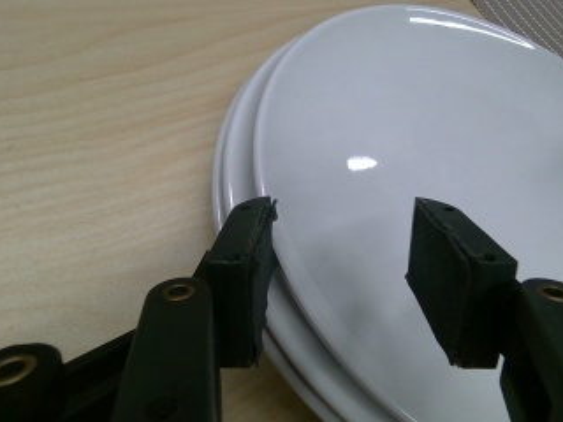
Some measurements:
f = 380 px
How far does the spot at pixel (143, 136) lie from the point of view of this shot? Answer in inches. Approximately 6.2 in.
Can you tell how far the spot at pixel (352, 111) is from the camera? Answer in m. Its depth is about 0.165 m.
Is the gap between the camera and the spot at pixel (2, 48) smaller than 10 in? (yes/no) yes
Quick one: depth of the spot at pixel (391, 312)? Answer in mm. It's roughly 114 mm from the lens.
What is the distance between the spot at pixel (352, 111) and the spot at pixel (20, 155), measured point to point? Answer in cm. 12.8 cm or so.
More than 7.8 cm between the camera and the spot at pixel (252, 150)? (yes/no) yes
